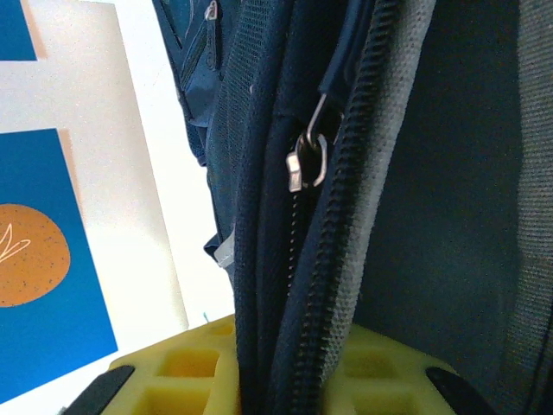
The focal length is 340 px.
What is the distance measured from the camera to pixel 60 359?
57.4 centimetres

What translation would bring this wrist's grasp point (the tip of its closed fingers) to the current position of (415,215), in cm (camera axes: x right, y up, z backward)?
(4.7, 3.1, -2.3)

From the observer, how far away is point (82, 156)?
0.583 metres

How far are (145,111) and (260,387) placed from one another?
0.583 metres

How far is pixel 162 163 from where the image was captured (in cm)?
56.4

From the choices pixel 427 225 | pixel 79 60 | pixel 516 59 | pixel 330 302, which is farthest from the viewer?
pixel 79 60

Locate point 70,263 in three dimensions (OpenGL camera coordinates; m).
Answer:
(-0.351, -0.096, -0.579)

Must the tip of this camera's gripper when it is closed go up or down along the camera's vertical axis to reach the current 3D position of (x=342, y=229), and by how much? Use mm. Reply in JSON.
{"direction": "up", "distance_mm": 30}

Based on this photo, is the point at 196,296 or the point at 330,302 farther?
the point at 196,296

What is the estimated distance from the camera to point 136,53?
541mm

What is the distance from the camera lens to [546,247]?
8.7 cm

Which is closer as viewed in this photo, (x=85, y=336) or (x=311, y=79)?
(x=311, y=79)

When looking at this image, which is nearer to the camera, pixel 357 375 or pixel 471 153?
pixel 357 375

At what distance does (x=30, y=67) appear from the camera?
21.17 inches

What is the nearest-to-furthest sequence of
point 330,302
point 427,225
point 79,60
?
1. point 330,302
2. point 427,225
3. point 79,60

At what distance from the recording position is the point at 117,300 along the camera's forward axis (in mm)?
623

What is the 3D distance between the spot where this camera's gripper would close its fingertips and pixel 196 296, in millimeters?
532

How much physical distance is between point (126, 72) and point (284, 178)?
25.72 inches

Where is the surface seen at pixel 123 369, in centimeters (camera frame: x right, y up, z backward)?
(-2.8, -3.0, -6.3)

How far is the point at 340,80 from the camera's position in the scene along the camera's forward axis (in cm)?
6.6

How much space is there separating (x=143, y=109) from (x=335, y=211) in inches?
23.42

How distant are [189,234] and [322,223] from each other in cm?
50.1

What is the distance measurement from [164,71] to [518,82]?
0.460m

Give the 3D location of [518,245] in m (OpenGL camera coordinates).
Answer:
(0.069, -0.011, -0.094)

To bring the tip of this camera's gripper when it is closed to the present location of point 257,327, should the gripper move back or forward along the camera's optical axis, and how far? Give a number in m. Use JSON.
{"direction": "back", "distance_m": 0.023}

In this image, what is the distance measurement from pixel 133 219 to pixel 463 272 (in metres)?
0.617

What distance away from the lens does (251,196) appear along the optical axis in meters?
0.074
